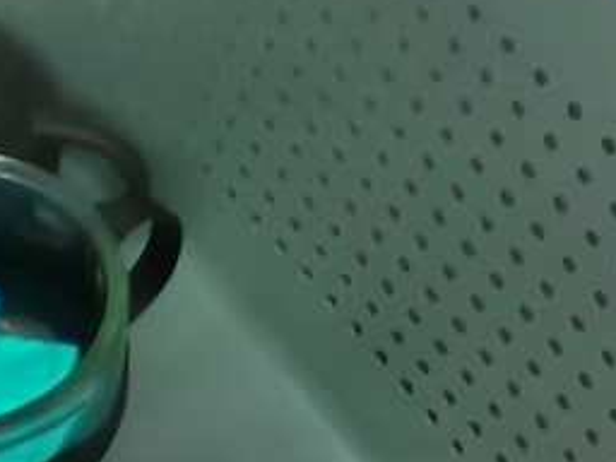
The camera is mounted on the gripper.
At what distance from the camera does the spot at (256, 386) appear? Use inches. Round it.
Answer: In camera coordinates, the spot at (256, 386) has a depth of 16 inches.
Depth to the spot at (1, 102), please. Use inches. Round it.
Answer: The distance between the lens and the spot at (1, 102) is 15 inches.
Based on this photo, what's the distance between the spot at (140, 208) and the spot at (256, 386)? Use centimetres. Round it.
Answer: distance from the spot at (140, 208) to the spot at (256, 386) is roughly 6 centimetres
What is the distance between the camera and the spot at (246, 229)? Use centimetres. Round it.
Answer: Seen from the camera, the spot at (246, 229) lies at a depth of 40 centimetres.
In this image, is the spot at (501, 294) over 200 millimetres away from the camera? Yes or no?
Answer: yes
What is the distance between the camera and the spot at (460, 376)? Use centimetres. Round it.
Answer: From the lens, the spot at (460, 376) is about 37 centimetres away.
